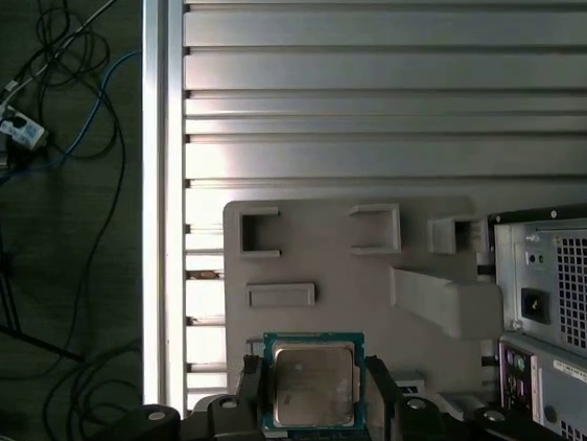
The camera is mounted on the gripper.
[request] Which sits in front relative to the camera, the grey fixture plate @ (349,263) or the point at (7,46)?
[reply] The grey fixture plate @ (349,263).
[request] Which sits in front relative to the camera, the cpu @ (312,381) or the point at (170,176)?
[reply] The cpu @ (312,381).
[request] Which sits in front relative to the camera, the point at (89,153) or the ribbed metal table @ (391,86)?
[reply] The ribbed metal table @ (391,86).
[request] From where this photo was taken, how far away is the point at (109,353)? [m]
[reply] 1.169 meters.
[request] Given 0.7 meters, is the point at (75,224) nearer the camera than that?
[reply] No.
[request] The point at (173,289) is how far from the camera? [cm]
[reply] 35.6 centimeters.
